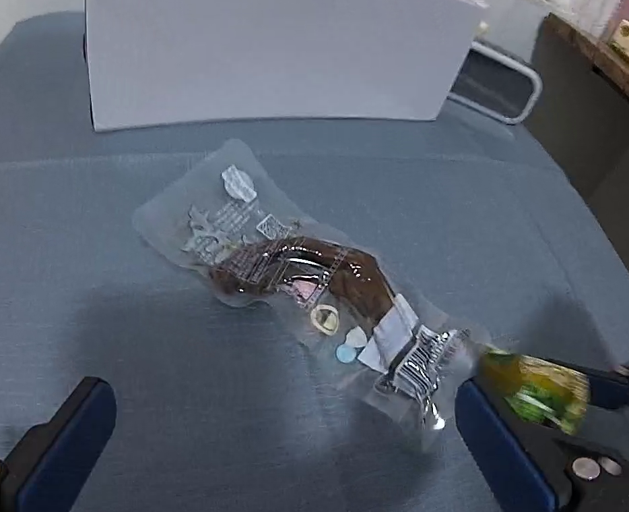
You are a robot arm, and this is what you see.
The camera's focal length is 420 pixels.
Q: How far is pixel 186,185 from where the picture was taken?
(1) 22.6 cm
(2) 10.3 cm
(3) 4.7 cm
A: (1) 22.6 cm
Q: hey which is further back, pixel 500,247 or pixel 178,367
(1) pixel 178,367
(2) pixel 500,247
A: (2) pixel 500,247
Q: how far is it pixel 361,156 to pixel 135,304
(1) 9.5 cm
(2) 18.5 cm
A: (2) 18.5 cm
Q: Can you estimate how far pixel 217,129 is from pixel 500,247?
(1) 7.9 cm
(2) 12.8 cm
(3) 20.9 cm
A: (3) 20.9 cm
